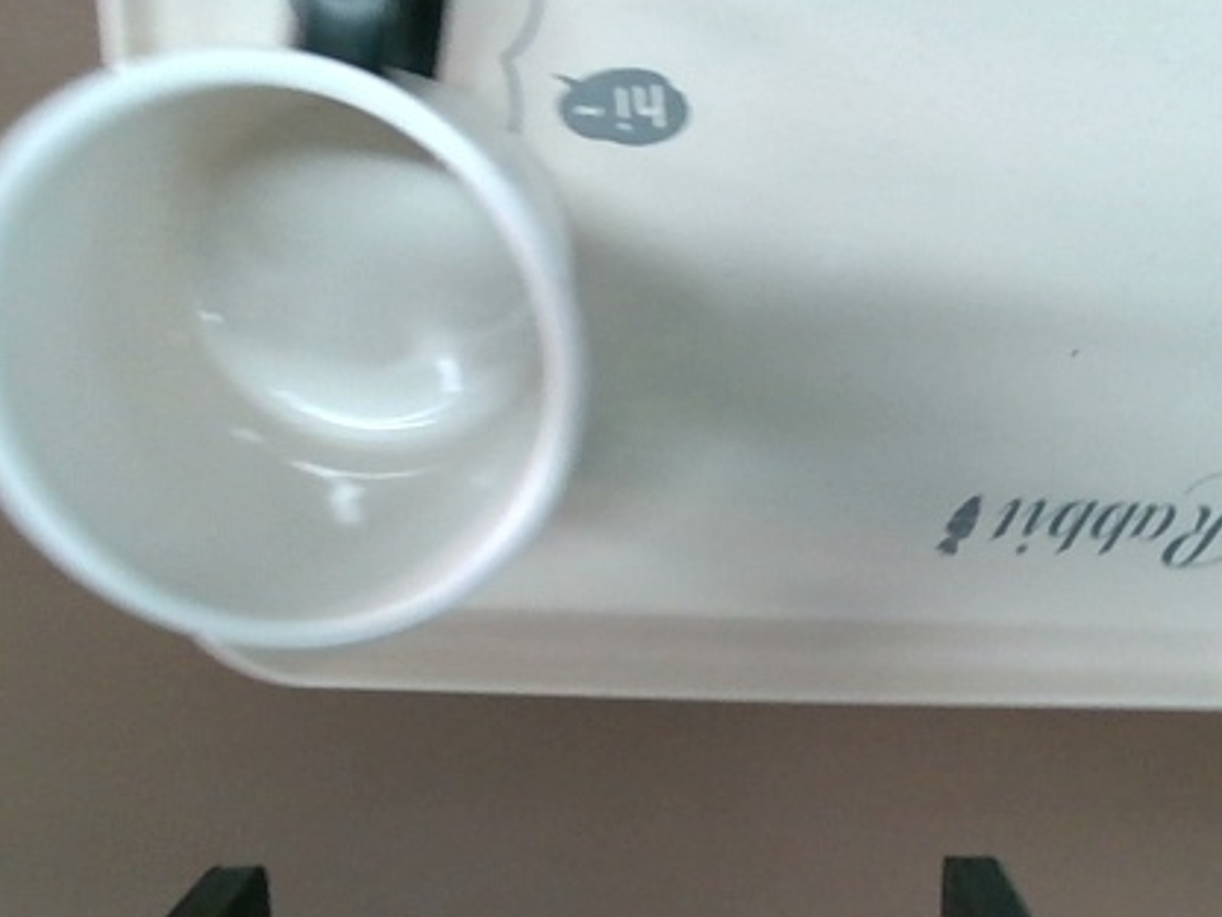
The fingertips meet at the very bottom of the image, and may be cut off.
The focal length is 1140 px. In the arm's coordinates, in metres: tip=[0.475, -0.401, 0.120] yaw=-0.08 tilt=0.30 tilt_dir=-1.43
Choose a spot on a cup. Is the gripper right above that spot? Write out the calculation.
Cup: pixel (259, 339)
Spot straight below the gripper: (606, 527)
Gap right in the image ≈ -0.075 m
Gap up in the image ≈ 0.050 m
Image right, in the arm's axes = (cos(yaw), sin(yaw)) = (cos(-0.08), sin(-0.08)) = (0.997, -0.080)
Image up, in the arm's axes = (-sin(yaw), cos(yaw)) = (0.080, 0.997)
Move = gap right × image right + gap up × image up = -0.075 × (0.997, -0.080) + 0.050 × (0.080, 0.997) = (-0.071, 0.056) m
Target = tip + move = (0.475, -0.401) + (-0.071, 0.056) = (0.404, -0.345) m
Length of the move = √((-0.071)² + 0.056²) = 0.090 m
Lined up (within 0.02 m)? 0.090 ≥ 0.02, so no
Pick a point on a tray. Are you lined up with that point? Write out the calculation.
Tray: pixel (1023, 119)
Spot straight below the gripper: (606, 527)
Gap right in the image ≈ 0.097 m
Gap up in the image ≈ 0.094 m
Image right, in the arm's axes = (cos(yaw), sin(yaw)) = (cos(-0.08), sin(-0.08)) = (0.997, -0.080)
Image up, in the arm's axes = (-sin(yaw), cos(yaw)) = (0.080, 0.997)
Move = gap right × image right + gap up × image up = 0.097 × (0.997, -0.080) + 0.094 × (0.080, 0.997) = (0.104, 0.086) m
Target = tip + move = (0.475, -0.401) + (0.104, 0.086) = (0.579, -0.315) m
Length of the move = √(0.104² + 0.086²) = 0.135 m
Lined up (within 0.02 m)? 0.135 ≥ 0.02, so no
